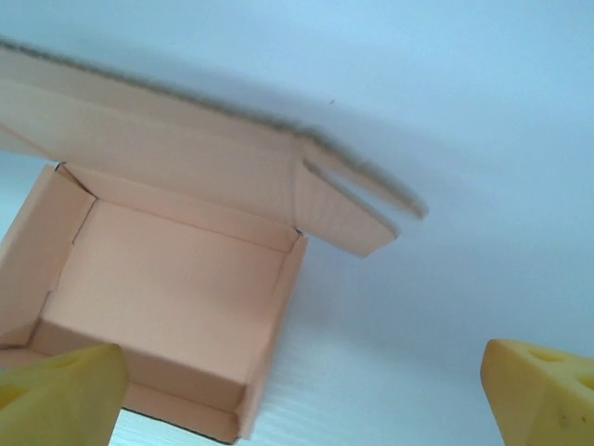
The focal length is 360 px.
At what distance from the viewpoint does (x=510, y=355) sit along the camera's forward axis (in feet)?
0.272

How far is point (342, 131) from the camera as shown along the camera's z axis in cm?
26.1

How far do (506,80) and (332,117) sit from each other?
145 millimetres

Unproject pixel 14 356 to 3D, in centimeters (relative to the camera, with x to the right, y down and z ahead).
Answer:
(-15.7, 7.4, 19.8)

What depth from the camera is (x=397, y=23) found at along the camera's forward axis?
29.6 cm

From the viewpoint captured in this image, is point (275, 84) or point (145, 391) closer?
point (145, 391)

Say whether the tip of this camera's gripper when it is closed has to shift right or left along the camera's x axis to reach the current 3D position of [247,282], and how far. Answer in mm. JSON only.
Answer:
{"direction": "left", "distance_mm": 33}

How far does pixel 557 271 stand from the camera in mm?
236

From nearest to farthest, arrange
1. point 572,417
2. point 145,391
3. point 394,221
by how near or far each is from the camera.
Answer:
1. point 572,417
2. point 145,391
3. point 394,221

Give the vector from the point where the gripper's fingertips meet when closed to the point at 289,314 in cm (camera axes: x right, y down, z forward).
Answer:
(-0.7, 2.0, 12.6)

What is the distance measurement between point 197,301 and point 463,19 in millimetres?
307

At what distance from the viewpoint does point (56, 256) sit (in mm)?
211

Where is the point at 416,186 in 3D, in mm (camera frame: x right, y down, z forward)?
(81, -25, 250)

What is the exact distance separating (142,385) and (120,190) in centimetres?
11.2

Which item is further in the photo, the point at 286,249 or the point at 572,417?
the point at 286,249

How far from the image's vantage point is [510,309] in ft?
0.742

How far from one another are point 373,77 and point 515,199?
136 millimetres

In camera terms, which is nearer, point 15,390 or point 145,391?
point 15,390

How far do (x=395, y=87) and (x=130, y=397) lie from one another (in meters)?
0.271

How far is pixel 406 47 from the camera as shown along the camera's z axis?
288 mm

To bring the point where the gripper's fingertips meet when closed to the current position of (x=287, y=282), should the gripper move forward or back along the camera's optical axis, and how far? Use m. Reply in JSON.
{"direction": "forward", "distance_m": 0.122}

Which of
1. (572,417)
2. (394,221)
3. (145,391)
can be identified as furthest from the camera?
(394,221)

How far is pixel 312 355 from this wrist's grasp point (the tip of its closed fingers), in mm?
127

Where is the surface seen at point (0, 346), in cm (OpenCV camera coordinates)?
(-16.0, 6.7, 19.3)

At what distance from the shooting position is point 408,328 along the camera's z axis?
0.722ft

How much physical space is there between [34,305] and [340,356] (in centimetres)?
17.8

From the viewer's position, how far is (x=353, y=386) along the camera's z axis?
20.8 centimetres
